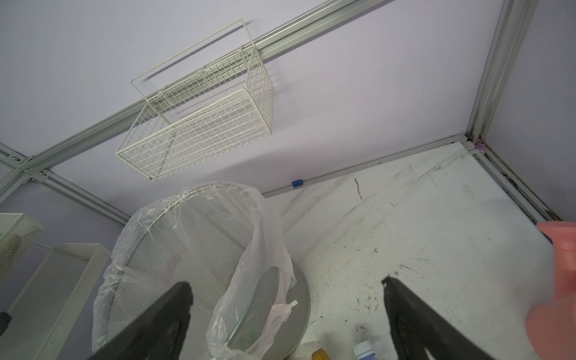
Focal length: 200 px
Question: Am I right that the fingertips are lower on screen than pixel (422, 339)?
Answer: No.

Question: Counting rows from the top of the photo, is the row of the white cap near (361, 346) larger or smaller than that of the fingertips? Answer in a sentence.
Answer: The row number is larger for the white cap near (361, 346).

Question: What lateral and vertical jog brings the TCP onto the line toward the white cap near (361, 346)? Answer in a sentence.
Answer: Translate 13.3 centimeters right and 31.4 centimeters down.

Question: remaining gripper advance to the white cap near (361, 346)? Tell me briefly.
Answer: About 12.1 centimeters, forward only.

